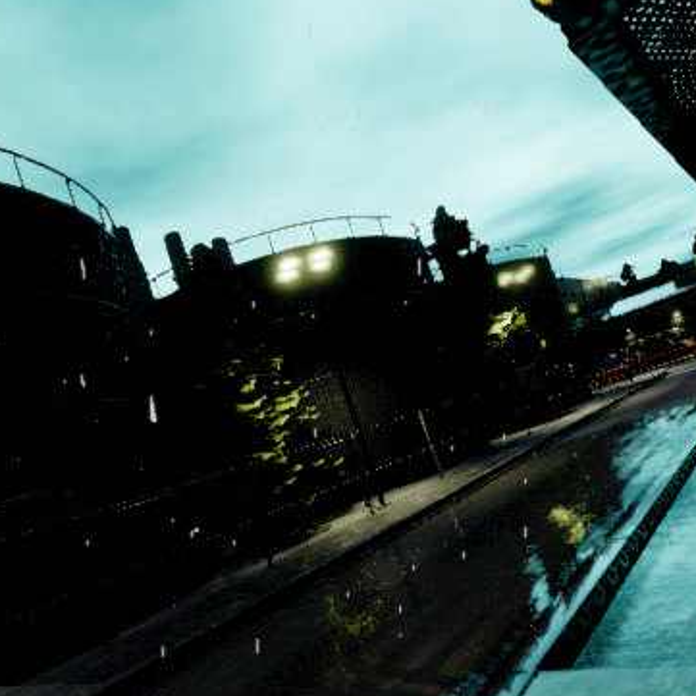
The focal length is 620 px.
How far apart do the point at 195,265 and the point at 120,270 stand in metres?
5.48

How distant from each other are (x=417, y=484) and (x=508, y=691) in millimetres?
22316

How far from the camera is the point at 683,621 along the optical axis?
21.0 ft

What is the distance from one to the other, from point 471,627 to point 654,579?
8.59ft

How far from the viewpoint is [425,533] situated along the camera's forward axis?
15645mm

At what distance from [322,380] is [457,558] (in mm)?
17764

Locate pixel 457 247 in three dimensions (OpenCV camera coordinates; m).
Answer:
(7.80, -6.66, 44.56)

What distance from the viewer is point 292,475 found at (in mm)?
24733

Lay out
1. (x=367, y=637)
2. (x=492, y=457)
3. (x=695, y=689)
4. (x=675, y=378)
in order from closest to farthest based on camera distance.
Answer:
(x=695, y=689) → (x=367, y=637) → (x=492, y=457) → (x=675, y=378)

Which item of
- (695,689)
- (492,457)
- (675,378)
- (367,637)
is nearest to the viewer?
(695,689)

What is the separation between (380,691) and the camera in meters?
6.70

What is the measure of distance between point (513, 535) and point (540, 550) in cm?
183

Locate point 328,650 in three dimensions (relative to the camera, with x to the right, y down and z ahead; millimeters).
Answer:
(-293, 4588, 8741)

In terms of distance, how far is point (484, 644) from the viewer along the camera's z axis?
7059 mm

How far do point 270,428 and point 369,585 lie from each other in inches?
543

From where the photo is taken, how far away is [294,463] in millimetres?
25465

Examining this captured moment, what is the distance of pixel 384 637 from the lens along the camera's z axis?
8.53 m

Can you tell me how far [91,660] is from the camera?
12.9 meters

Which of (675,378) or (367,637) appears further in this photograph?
(675,378)

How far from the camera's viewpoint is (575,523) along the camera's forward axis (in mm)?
11532

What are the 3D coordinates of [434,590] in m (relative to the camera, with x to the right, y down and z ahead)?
(1.50, 4.22, 10.06)
